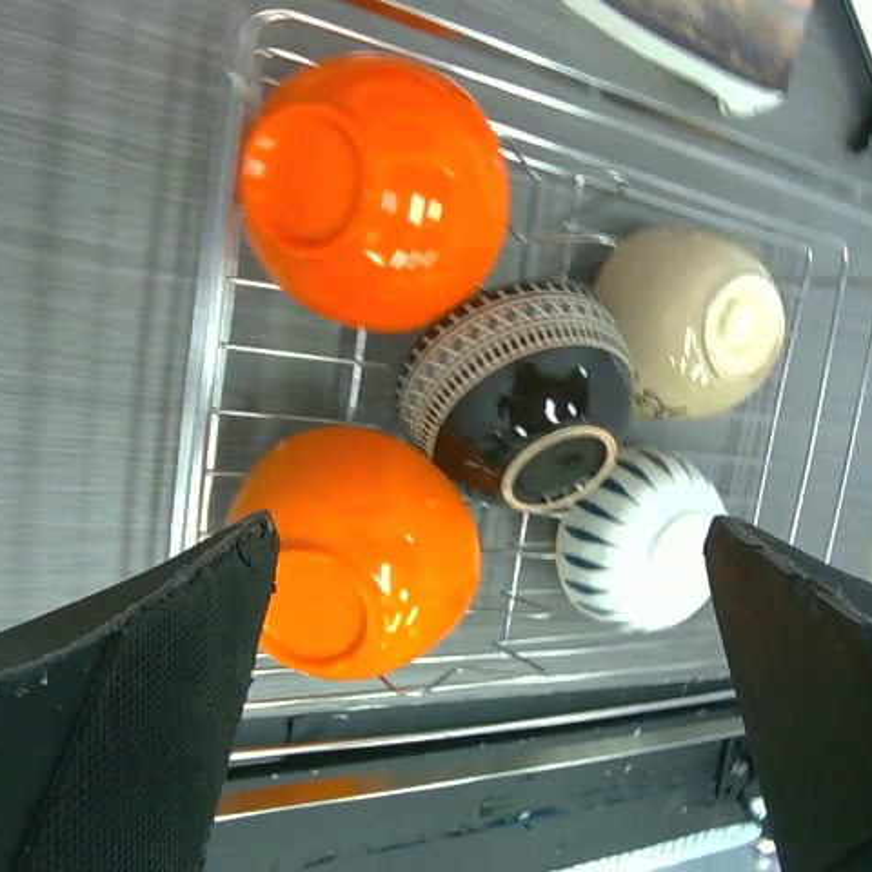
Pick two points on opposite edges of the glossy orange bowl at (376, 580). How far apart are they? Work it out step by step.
Physical span ~ 10.5 cm
Opposite edges: (329, 427), (390, 671)
Span in the image = sqrt((390 - 329)**2 + (671 - 427)**2) = 252 px
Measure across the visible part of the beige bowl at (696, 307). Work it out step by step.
Physical span ~ 10.6 cm
Opposite edges: (664, 228), (728, 410)
Span in the image = sqrt((728 - 664)**2 + (410 - 228)**2) = 193 px
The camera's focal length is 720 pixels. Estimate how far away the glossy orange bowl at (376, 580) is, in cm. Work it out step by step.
Depth = focal length * physical span / span in the image = 720 * 10.5 / 252 = 30.0 cm
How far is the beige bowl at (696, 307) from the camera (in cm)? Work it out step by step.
Depth = focal length * physical span / span in the image = 720 * 10.6 / 193 = 39.5 cm
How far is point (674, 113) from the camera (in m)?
0.43
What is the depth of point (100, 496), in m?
0.33
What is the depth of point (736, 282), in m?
0.37
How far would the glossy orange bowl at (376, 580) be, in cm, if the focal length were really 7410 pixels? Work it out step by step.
Depth = focal length * physical span / span in the image = 7410 * 10.5 / 252 = 308.8 cm
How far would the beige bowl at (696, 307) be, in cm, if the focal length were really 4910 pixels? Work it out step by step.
Depth = focal length * physical span / span in the image = 4910 * 10.6 / 193 = 269.7 cm
